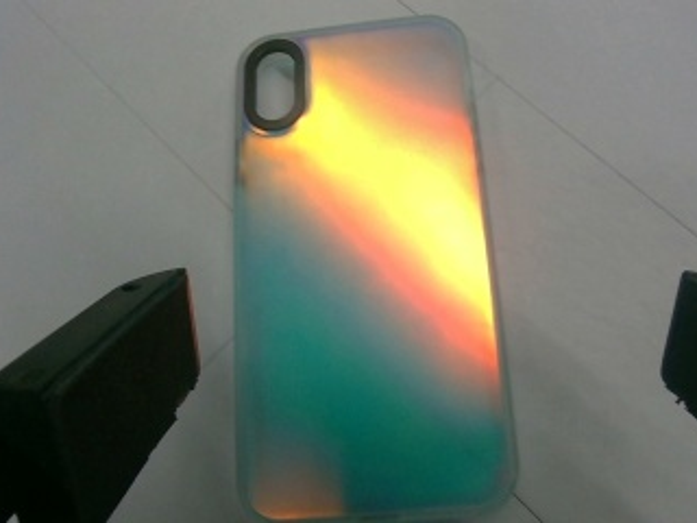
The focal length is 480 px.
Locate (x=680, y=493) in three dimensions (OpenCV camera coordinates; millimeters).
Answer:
(91, 64, 122)

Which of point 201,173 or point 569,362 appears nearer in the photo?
point 569,362

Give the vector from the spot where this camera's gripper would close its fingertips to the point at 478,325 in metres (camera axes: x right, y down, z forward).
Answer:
(0.021, 0.012, 0.026)

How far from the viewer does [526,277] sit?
139 millimetres

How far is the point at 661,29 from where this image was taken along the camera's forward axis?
15.0cm

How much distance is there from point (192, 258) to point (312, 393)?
0.188ft

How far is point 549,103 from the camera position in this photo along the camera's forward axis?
0.490 ft

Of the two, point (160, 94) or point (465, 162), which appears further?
point (160, 94)

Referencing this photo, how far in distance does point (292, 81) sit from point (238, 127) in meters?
0.02

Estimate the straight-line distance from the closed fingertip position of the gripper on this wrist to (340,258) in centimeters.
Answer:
4.1

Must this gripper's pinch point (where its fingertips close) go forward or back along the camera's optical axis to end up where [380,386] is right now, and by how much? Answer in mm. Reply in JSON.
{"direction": "forward", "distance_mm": 26}

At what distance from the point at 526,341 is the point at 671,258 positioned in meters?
0.05

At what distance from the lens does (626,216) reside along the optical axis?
5.46 inches

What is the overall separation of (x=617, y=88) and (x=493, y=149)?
0.05 metres

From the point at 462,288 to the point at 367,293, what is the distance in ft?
0.09

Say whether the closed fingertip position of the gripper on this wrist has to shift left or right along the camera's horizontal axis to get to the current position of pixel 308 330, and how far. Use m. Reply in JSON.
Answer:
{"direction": "left", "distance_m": 0.029}

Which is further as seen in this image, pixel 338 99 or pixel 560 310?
pixel 338 99

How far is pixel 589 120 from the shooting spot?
0.15 m

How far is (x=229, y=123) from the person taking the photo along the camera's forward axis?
0.534 ft

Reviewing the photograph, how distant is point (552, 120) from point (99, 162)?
0.495 feet

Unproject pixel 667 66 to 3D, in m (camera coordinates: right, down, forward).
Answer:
(0.105, -0.064, 0.147)

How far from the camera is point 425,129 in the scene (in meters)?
0.15

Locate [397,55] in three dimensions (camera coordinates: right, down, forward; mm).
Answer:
(17, -70, 159)

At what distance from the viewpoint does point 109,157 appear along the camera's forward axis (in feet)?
0.54

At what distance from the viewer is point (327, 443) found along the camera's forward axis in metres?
0.14
